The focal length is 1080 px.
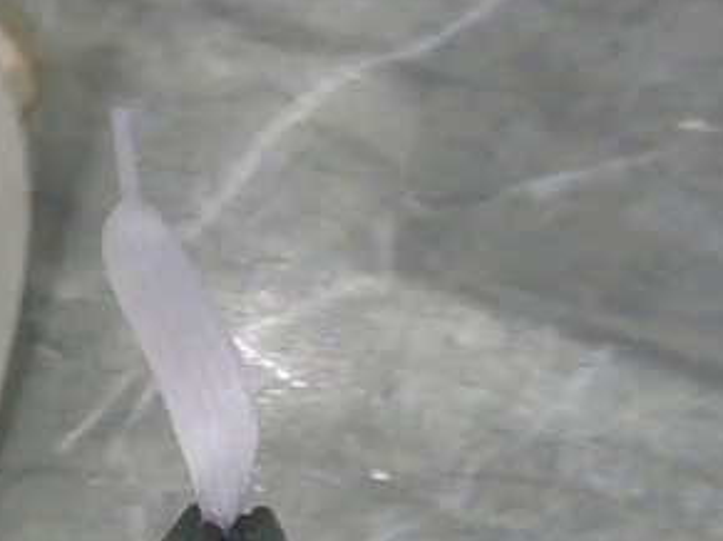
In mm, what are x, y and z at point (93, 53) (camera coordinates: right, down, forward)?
(-47, -37, 188)

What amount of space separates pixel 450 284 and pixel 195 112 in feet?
0.176

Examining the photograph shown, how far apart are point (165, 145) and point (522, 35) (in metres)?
0.063

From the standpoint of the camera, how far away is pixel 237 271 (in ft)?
0.645

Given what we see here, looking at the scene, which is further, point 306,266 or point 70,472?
point 70,472

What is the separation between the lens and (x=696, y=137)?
0.587ft

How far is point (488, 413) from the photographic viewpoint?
0.650ft

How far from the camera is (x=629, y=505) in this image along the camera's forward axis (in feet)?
0.654

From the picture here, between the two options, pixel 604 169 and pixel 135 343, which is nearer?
pixel 604 169

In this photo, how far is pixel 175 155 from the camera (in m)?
0.191

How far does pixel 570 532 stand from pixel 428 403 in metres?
0.037

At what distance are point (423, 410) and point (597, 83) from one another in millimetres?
65

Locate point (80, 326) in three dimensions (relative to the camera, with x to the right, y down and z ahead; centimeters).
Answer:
(-5.4, 1.1, 20.4)

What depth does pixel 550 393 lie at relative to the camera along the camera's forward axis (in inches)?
7.69

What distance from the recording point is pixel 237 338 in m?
0.200

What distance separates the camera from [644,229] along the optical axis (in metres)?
0.184

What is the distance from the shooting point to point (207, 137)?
19.0 centimetres

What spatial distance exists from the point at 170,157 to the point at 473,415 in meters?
0.072

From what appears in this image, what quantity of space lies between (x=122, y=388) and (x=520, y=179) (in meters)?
0.085

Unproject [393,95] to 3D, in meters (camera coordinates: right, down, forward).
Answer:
(0.005, -0.028, 0.183)
